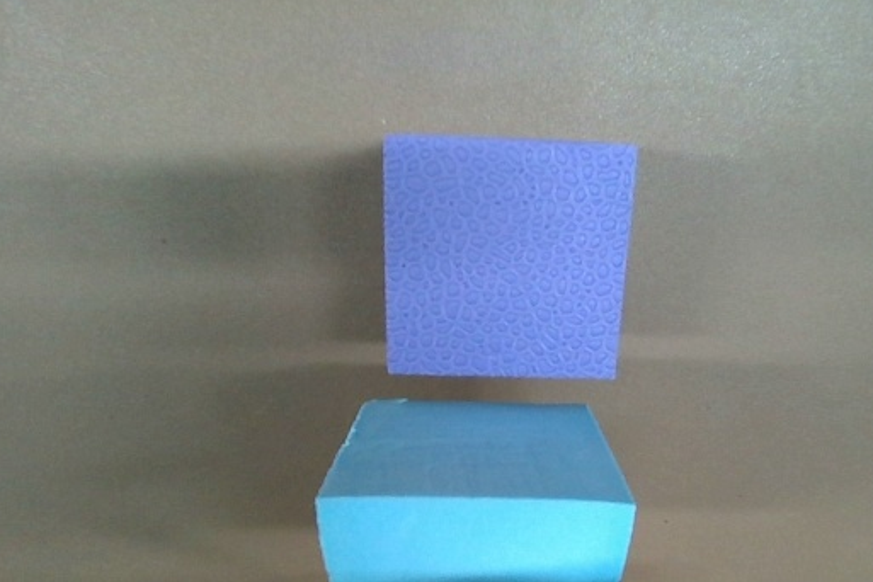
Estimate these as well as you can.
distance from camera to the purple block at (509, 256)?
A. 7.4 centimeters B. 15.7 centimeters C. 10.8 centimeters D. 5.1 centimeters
B
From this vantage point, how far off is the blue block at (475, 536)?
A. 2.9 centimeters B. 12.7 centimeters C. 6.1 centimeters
B
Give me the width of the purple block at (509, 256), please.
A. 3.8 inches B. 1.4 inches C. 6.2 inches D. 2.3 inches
D
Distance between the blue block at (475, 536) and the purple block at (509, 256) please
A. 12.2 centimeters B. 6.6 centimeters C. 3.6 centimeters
B
